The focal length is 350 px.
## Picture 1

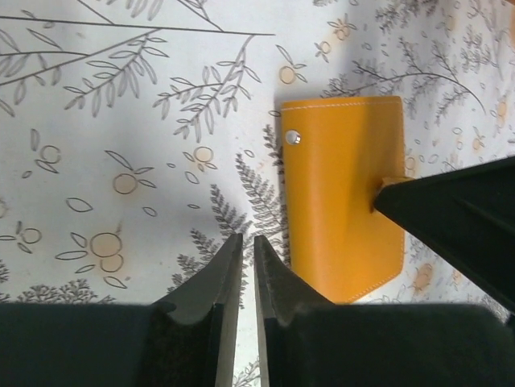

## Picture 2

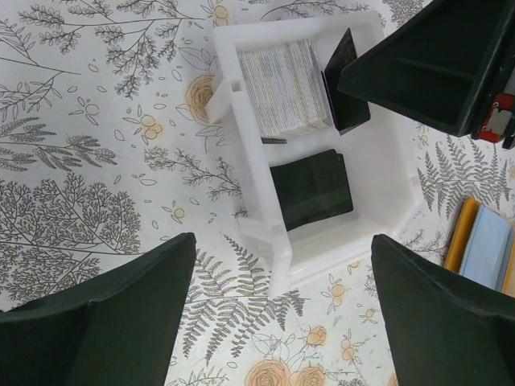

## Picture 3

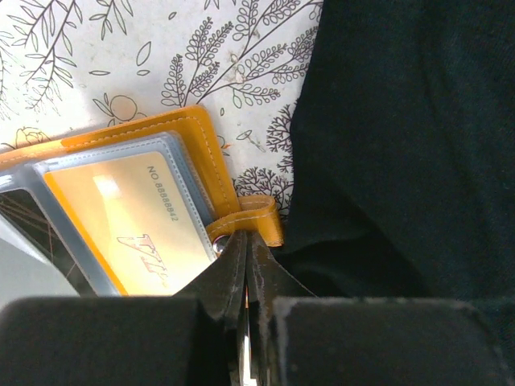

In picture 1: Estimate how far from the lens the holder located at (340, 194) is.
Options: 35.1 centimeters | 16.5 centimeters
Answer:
16.5 centimeters
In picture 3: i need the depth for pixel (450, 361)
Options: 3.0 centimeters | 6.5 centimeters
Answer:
3.0 centimeters
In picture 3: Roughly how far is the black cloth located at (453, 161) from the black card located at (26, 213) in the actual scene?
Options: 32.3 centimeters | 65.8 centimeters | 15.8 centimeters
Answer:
15.8 centimeters
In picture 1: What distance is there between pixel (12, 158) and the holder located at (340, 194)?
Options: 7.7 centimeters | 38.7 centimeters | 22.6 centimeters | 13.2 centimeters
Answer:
13.2 centimeters
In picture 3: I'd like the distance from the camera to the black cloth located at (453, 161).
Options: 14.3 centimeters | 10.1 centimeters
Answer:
10.1 centimeters
